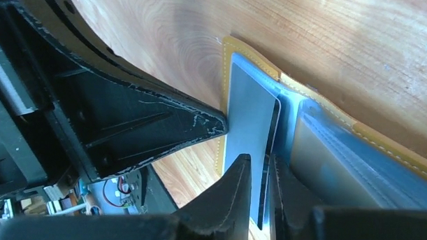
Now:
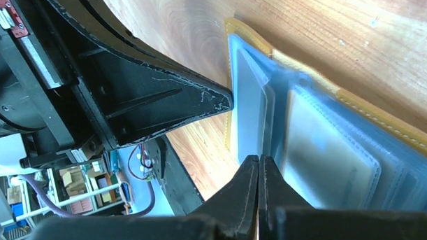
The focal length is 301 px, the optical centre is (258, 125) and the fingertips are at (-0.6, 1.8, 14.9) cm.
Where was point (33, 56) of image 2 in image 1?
[0, 77]
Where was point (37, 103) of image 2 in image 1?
[1, 132]
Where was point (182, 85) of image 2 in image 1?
[172, 108]
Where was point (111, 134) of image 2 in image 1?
[91, 166]
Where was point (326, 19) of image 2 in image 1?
[365, 40]
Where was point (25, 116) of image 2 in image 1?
out of view
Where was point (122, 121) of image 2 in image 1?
[103, 150]
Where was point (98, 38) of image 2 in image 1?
[80, 57]
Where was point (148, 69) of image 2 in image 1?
[136, 92]
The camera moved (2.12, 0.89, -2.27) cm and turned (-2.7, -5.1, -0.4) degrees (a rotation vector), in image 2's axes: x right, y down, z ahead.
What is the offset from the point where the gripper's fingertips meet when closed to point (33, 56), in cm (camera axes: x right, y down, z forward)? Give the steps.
Same point in image 1: (0, 77)
Lens distortion: small
Without the rotation = (0, 77) rotated by (2.7, 5.1, 0.4) degrees = (42, 64)
Shift in x = 42 - 33 = 9 px, too small to triangulate
Depth: about 15.5 cm
Right of the camera = (x - centre x) * depth / focal length = (33 - 258) * 15.5 / 301 = -11.6 cm
Down from the camera = (y - centre y) * depth / focal length = (56 - 125) * 15.5 / 301 = -3.6 cm
Offset = (right, down, depth) - fingertips = (-11.6, -3.6, 15.5) - (-0.6, 1.8, 14.9) = (-11.0, -5.4, 0.6) cm
Between the fingers? no
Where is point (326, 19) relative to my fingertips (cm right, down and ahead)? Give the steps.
Same point in image 1: (365, 40)
Lens distortion: small
Without the rotation = (365, 40) rotated by (2.7, 5.1, 0.4) degrees = (399, 22)
Shift in x = 399 - 326 = 73 px
Pixels from centre = 399 - 258 = 141 px
Depth = (focal length * move right - pixels from centre * move ahead) / shift = (301 * 2.12 - 141 * (-2.27)) / 73 = (638.12 - (-320.07)) / 73 = 958.19 / 73 = 13.1 cm
Right of the camera = (x - centre x) * depth / focal length = (326 - 258) * 13.1 / 301 = 3.0 cm
Down from the camera = (y - centre y) * depth / focal length = (19 - 125) * 13.1 / 301 = -4.6 cm
Offset = (right, down, depth) - fingertips = (3.0, -4.6, 13.1) - (-0.6, 1.8, 14.9) = (3.6, -6.4, -1.8) cm
Between the fingers? no
